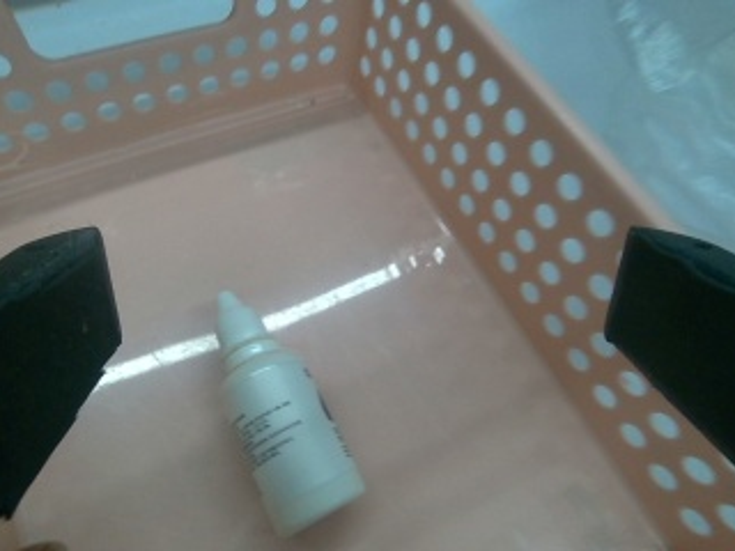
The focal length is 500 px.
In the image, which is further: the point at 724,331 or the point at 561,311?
the point at 561,311

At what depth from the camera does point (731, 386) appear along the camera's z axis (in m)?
0.067

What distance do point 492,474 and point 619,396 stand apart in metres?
0.051

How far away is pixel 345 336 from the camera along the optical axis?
19.8 centimetres

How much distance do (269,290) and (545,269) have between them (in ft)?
0.347

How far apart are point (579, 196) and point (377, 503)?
122 mm

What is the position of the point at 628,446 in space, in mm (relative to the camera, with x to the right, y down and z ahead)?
(91, 60, 178)

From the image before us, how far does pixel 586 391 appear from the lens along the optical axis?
18.7 cm

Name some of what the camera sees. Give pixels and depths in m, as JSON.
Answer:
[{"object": "basket", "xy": [492, 173], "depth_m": 0.190}]

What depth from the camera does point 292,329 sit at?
196mm

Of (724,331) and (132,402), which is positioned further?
(132,402)

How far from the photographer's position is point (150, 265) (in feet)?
0.654

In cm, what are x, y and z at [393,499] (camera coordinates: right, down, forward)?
(0.9, 7.8, 17.3)

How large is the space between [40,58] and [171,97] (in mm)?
51

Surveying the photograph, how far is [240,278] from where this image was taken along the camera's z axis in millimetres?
202

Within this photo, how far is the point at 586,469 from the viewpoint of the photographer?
0.188 meters

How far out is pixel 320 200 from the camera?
0.225 m

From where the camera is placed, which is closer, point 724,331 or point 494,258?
point 724,331
